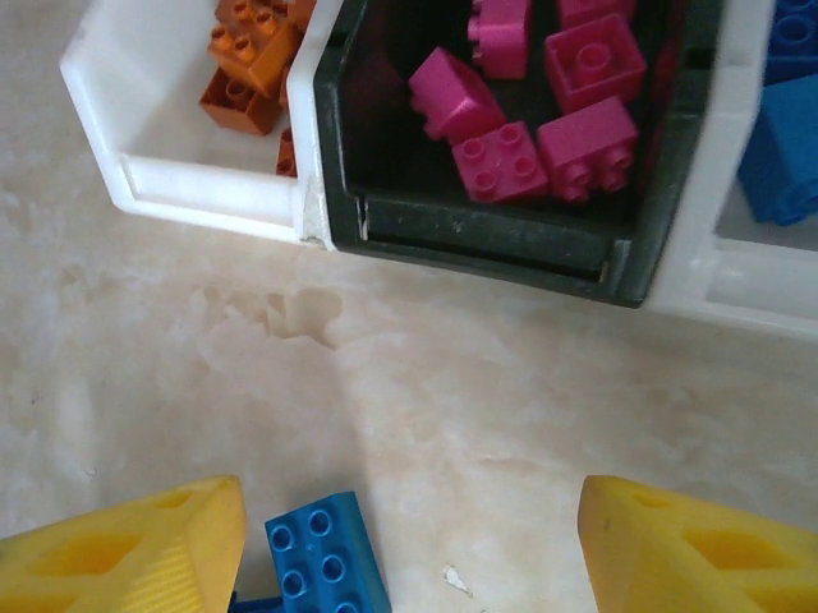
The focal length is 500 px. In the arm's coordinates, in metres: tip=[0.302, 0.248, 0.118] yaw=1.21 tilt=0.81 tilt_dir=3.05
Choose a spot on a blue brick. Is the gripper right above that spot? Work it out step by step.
Blue brick: at (327, 574)
Where the gripper would land: (487, 489)
Error right in the picture: about -0.056 m
Error up in the picture: about -0.028 m
Picture right, in the arm's axes = (cos(yaw), sin(yaw)) = (cos(1.21), sin(1.21)) = (0.353, 0.936)
Picture up, in the arm's axes = (-sin(yaw), cos(yaw)) = (-0.936, 0.353)
Move = error right * picture right + error up * picture up = -0.056 * (0.353, 0.936) + (-0.028) * (-0.936, 0.353) = (0.006, -0.062) m
New position = tip + move = (0.302, 0.248) + (0.006, -0.062) = (0.308, 0.186) m
Length of the move = sqrt(0.006^2 + (-0.062)^2) = 0.062 m
Lined up (within 0.02 m)? 0.062 >= 0.02, so no
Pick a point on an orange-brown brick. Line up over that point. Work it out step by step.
Orange-brown brick: at (237, 107)
Where the gripper would land: (487, 489)
Error right in the picture: about -0.112 m
Error up in the picture: about 0.182 m
Picture right, in the arm's axes = (cos(yaw), sin(yaw)) = (cos(1.21), sin(1.21)) = (0.353, 0.936)
Picture up, in the arm's axes = (-sin(yaw), cos(yaw)) = (-0.936, 0.353)
Move = error right * picture right + error up * picture up = -0.112 * (0.353, 0.936) + 0.182 * (-0.936, 0.353) = (-0.210, -0.041) m
New position = tip + move = (0.302, 0.248) + (-0.210, -0.041) = (0.092, 0.207) m
Length of the move = sqrt((-0.210)^2 + (-0.041)^2) = 0.214 m
Lined up before moving (within 0.02 m)? 0.214 >= 0.02, so no
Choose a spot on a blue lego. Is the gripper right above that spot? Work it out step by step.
Blue lego: at (780, 169)
Where the gripper would land: (487, 489)
Error right in the picture: about 0.110 m
Error up in the picture: about 0.103 m
Picture right, in the arm's axes = (cos(yaw), sin(yaw)) = (cos(1.21), sin(1.21)) = (0.353, 0.936)
Picture up, in the arm's axes = (-sin(yaw), cos(yaw)) = (-0.936, 0.353)
Move = error right * picture right + error up * picture up = 0.110 * (0.353, 0.936) + 0.103 * (-0.936, 0.353) = (-0.058, 0.139) m
New position = tip + move = (0.302, 0.248) + (-0.058, 0.139) = (0.244, 0.387) m
Length of the move = sqrt((-0.058)^2 + 0.139^2) = 0.151 m
Lined up (within 0.02 m)? 0.151 >= 0.02, so no
